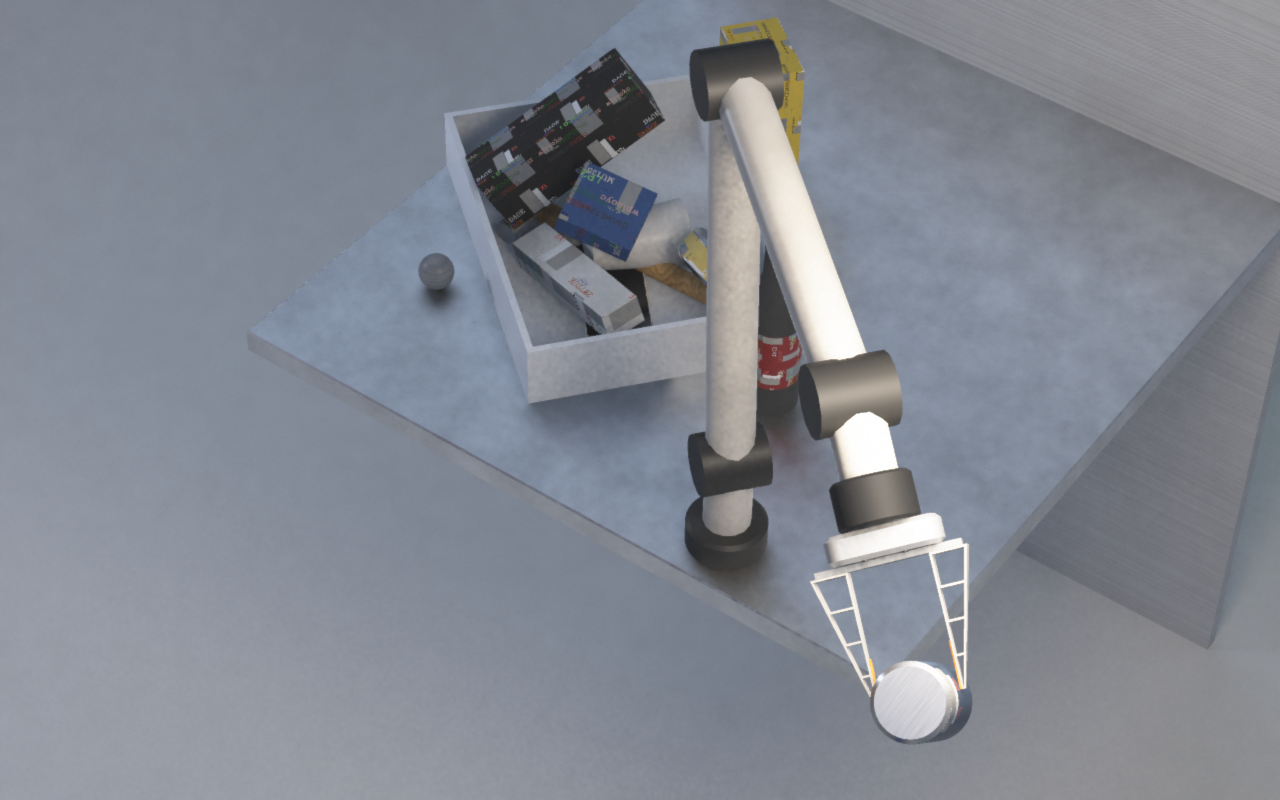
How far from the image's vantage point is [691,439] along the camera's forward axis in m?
3.02

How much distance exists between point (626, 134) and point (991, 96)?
50.3cm

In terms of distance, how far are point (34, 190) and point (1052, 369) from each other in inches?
75.58

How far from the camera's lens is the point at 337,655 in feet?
13.10

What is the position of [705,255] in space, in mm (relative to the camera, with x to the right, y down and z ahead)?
(70, -154, 3267)

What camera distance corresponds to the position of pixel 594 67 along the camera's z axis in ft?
11.09

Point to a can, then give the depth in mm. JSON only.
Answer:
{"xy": [920, 702], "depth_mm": 2435}

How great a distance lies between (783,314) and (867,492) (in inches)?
26.50

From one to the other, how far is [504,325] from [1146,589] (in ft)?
3.70

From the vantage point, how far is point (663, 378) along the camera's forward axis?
3.28m

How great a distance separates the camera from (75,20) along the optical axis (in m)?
4.92

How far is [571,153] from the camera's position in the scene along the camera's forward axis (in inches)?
132.44

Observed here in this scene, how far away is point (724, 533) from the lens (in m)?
3.07

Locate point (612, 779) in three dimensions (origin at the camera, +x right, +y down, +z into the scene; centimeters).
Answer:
(-3.5, 47.7, 385.6)

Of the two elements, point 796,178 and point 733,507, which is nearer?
point 796,178

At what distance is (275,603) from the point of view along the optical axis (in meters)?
4.05

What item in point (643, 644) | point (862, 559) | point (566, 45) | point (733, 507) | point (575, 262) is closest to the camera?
point (862, 559)

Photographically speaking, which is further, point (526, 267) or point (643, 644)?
point (643, 644)
